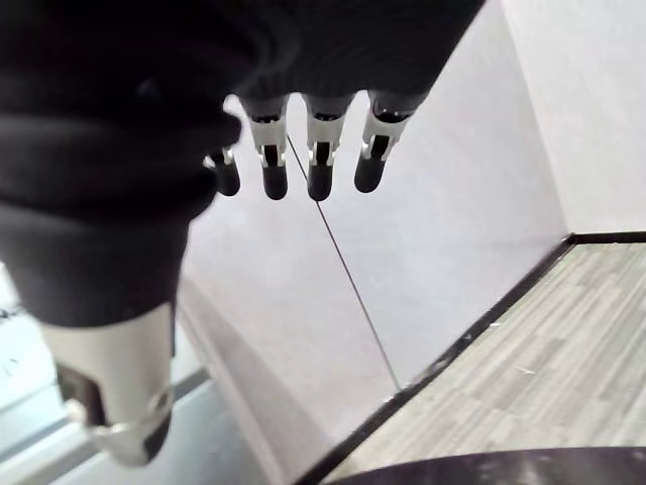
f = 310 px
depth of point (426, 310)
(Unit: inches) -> 36.1 in
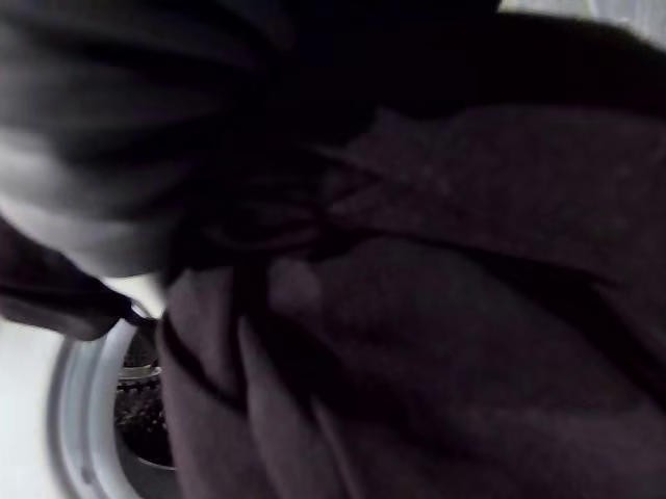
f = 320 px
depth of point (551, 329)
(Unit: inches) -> 2.7 in
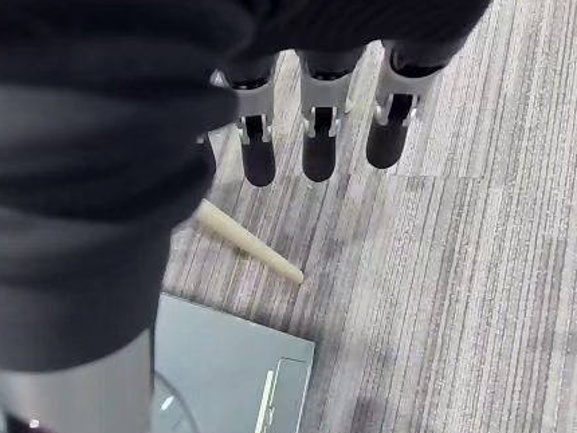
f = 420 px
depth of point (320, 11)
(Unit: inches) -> 3.1 in
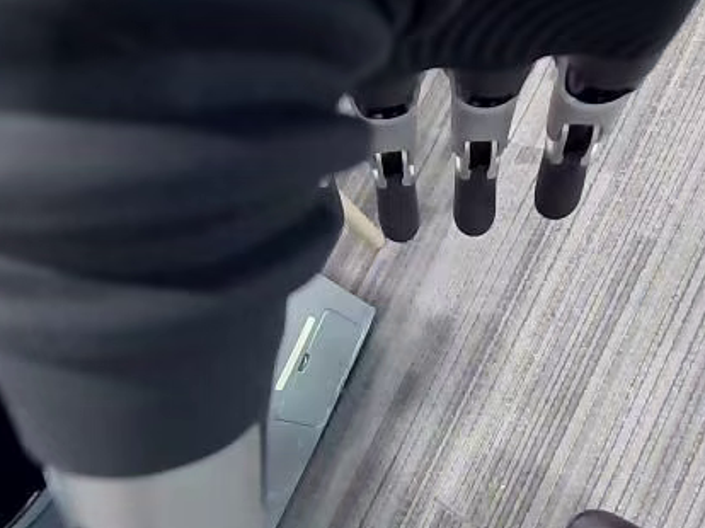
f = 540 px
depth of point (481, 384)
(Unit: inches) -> 25.8 in
